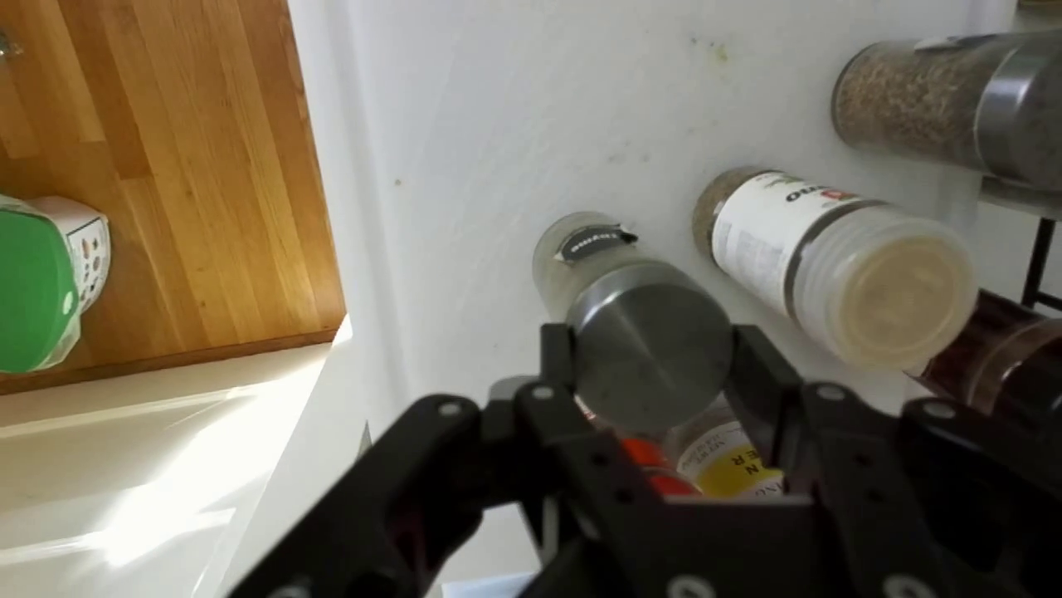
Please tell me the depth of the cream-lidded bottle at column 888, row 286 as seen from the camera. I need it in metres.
Somewhere near 0.163 m.
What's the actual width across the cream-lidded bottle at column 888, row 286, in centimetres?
About 4.4 cm.
